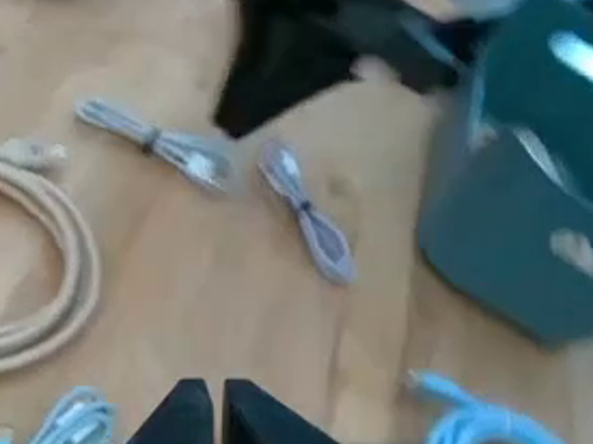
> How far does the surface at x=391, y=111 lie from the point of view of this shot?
About 65.8cm
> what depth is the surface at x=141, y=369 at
About 36.9cm
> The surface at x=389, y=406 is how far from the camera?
About 44.5cm
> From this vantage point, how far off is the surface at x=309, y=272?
About 48.2cm
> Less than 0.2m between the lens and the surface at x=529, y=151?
No
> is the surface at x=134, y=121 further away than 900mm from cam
No
